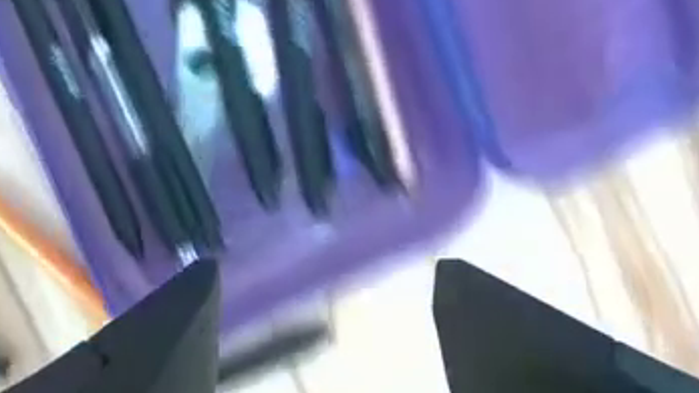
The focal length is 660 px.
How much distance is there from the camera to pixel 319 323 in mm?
262

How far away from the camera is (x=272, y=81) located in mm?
240

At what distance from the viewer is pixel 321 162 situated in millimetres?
246

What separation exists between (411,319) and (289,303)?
5.3 cm

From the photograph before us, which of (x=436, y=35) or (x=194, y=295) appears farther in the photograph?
(x=436, y=35)

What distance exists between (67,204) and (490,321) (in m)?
0.185

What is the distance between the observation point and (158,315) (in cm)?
8.0

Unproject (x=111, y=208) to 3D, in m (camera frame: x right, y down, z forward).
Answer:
(-0.085, 0.004, 0.226)

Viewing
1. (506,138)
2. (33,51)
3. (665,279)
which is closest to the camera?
(33,51)

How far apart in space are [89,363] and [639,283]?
0.937 feet

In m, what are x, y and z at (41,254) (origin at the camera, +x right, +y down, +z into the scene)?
(-0.112, 0.021, 0.226)

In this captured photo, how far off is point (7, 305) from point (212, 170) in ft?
0.294

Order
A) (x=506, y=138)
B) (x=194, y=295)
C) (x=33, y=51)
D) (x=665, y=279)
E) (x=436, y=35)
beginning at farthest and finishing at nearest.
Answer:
1. (x=665, y=279)
2. (x=506, y=138)
3. (x=436, y=35)
4. (x=33, y=51)
5. (x=194, y=295)

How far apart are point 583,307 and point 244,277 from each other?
0.150 metres

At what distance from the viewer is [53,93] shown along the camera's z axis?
215 mm

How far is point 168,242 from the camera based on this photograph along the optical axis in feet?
0.761

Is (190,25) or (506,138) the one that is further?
(506,138)

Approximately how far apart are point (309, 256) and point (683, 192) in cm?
17.3

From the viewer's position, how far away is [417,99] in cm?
25.9

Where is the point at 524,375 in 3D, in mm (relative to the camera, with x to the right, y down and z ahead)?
(20, 21, 81)

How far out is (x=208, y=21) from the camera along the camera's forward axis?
22.7 cm

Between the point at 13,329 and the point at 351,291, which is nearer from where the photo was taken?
the point at 13,329

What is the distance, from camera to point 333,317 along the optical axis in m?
0.265
